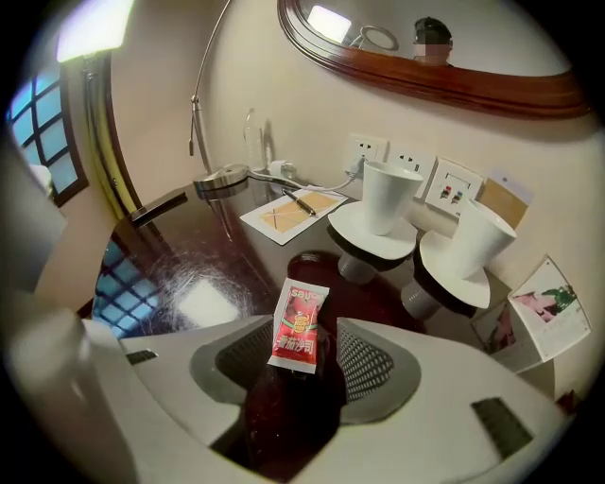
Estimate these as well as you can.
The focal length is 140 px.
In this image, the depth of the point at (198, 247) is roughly 18.9 centimetres.
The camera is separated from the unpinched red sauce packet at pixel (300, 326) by 11.2 centimetres.
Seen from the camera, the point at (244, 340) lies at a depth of 6.4 centimetres.
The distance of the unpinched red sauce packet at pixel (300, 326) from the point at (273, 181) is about 39.4 centimetres.
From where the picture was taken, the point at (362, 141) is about 24.9 centimetres away.
